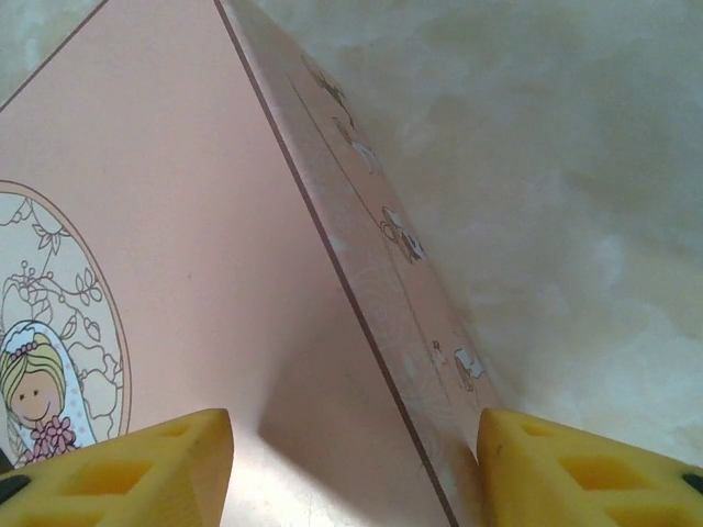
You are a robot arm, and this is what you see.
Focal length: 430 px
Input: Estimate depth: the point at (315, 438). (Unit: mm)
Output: 91 millimeters
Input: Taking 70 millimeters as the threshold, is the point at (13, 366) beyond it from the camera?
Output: yes
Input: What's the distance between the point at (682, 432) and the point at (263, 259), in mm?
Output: 142 millimeters
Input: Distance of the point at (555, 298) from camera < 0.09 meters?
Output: no
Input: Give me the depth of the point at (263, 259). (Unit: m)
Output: 0.097 meters
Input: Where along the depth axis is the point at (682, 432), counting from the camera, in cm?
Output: 13.6 centimeters
